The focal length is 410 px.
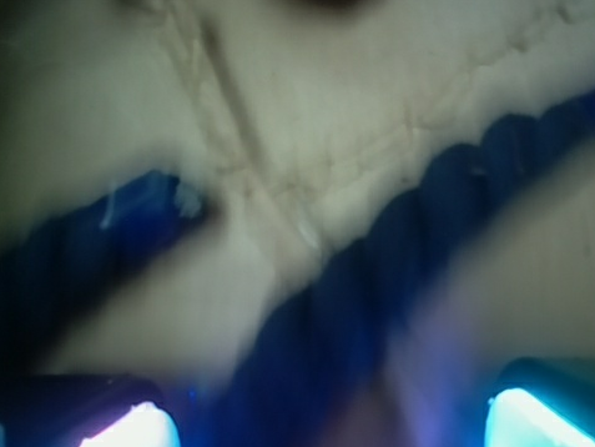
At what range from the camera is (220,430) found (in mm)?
81

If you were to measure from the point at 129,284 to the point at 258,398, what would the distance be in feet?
0.12

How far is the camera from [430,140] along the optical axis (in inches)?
3.31

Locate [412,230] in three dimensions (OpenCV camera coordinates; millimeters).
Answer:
(23, 1, 83)

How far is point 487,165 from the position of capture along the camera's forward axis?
0.08 meters

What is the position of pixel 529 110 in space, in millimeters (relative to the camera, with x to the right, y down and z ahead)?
(47, -23, 81)

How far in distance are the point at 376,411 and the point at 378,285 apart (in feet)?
0.08

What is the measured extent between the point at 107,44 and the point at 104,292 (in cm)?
5.6

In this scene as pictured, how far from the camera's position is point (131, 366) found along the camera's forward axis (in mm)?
85

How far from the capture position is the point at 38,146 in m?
0.10

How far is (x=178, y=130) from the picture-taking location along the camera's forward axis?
0.294 ft

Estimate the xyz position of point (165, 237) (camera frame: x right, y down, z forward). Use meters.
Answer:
(-0.028, 0.003, 0.087)

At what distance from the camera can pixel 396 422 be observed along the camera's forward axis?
3.10 inches

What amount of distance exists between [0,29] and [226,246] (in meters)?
0.08

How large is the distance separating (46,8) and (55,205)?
0.05 meters

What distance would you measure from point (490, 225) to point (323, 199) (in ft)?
0.11

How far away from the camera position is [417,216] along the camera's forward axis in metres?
0.08

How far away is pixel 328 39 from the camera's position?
0.292 feet
